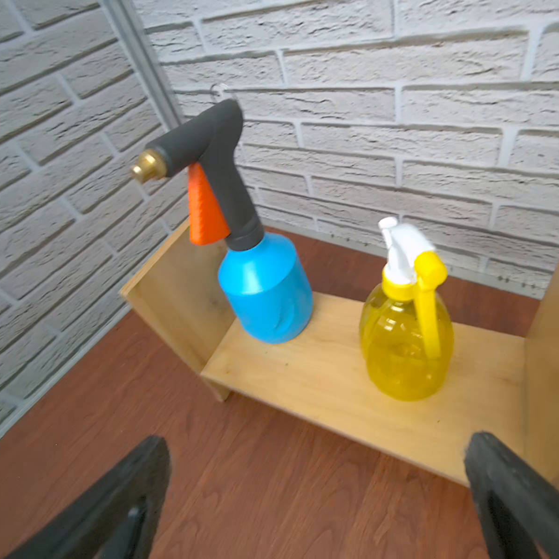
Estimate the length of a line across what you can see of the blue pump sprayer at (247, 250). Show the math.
Real size ≈ 23.6 cm
Opposite edges: (177, 126), (296, 335)
Apparent size = √((296 - 177)² + (335 - 126)²) = 241 px
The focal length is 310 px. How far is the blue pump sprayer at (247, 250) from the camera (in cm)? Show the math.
Depth = focal length × real size / apparent size = 310 × 23.6 / 241 = 30.4 cm
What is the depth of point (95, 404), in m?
0.485
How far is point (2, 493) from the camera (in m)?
0.422
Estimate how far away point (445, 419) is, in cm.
30.1
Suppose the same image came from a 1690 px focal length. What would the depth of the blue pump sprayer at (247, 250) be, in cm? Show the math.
Depth = focal length × real size / apparent size = 1690 × 23.6 / 241 = 165.5 cm
